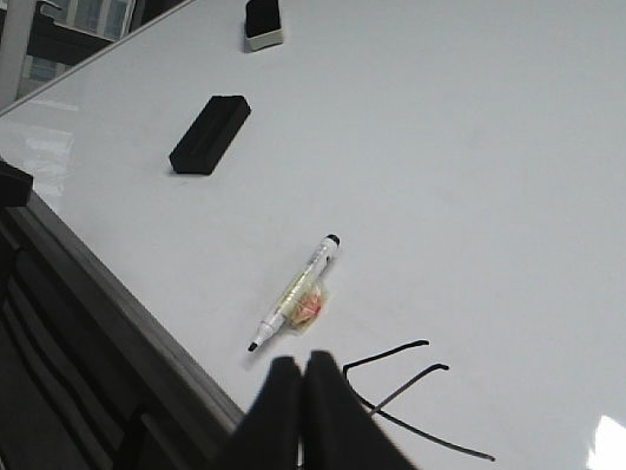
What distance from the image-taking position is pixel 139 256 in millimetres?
600

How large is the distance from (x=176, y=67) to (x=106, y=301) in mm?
422

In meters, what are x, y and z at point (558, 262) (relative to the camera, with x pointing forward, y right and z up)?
(0.461, 0.194, -0.022)

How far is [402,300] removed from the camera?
47.8cm

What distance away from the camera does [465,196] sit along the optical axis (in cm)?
53.4

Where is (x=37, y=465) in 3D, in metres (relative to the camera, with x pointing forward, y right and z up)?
(0.774, -0.370, -0.309)

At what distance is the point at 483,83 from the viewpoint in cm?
63.2

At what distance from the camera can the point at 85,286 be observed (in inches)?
24.01

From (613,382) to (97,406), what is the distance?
535 millimetres

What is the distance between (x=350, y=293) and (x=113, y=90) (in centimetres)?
55.8

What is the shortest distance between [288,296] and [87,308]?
10.21 inches

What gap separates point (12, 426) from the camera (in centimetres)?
84.3

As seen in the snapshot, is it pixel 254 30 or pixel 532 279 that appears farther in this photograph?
pixel 254 30

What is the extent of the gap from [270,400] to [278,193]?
0.53 meters

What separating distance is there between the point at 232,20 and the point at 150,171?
0.34 metres

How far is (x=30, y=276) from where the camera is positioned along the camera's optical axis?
80.4 cm

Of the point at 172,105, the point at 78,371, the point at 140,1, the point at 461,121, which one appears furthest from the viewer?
the point at 140,1

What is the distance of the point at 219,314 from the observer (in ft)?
1.71

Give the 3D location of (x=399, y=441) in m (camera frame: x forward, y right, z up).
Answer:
(0.401, 0.060, -0.142)

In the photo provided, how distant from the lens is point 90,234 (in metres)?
0.65

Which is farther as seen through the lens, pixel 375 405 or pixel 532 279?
pixel 532 279

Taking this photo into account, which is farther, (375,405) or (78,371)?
(78,371)

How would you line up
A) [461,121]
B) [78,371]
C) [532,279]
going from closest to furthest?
[532,279] → [461,121] → [78,371]
